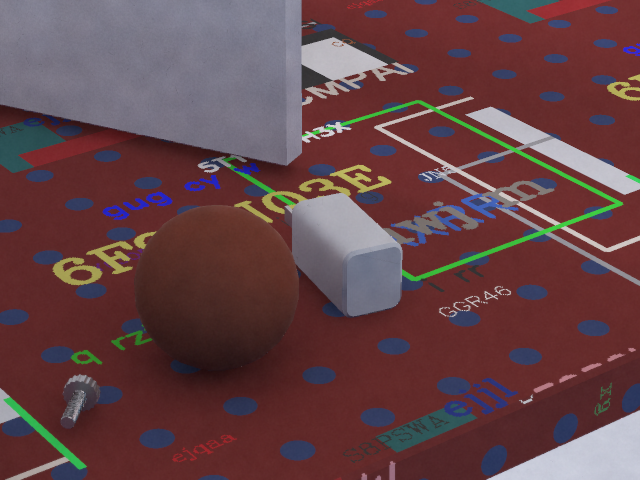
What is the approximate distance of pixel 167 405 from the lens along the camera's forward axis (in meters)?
0.63

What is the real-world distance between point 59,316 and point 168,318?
76 mm

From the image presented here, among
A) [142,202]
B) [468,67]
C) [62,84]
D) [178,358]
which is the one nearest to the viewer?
[178,358]

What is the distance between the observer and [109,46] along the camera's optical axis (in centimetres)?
80.2

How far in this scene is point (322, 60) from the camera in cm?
90.4

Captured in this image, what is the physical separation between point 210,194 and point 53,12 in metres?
0.11

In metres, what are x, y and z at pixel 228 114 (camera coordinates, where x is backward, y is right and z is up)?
(-0.789, -0.038, 0.053)

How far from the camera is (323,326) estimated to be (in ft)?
2.23

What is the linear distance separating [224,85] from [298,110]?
3.3 cm

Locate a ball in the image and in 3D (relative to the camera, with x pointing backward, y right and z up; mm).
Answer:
(216,287), at (-619, -34, -16)

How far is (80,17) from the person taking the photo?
802 mm

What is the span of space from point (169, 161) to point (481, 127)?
14.0 centimetres

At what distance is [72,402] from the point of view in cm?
62.0

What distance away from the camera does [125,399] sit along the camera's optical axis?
0.64m

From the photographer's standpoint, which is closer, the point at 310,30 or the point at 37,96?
the point at 37,96

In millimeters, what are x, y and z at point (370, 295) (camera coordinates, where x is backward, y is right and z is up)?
(-683, 18, -20)

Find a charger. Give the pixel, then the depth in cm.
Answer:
(346, 254), 67.2 cm

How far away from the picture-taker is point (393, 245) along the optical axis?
0.68 metres
